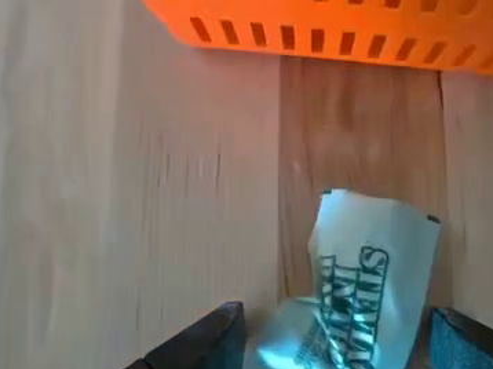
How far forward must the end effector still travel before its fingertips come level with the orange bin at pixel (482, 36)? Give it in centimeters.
0.9 cm.
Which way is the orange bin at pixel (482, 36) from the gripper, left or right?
Right.
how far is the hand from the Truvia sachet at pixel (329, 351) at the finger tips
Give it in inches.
0.4 in.
